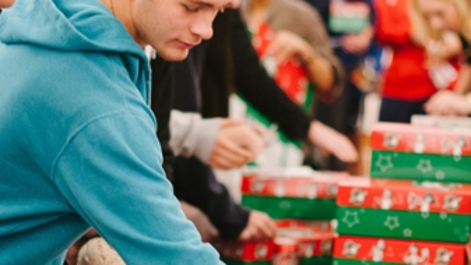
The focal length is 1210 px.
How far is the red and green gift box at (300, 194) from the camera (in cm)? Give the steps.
Edges: (242, 175), (346, 177)
True span ≈ 31.0 cm
Span in the image = sqrt((346 - 242)^2 + (177 - 175)^2) = 104 px
Depth = focal length * true span / span in the image = 1210 * 31.0 / 104 = 360.7 cm
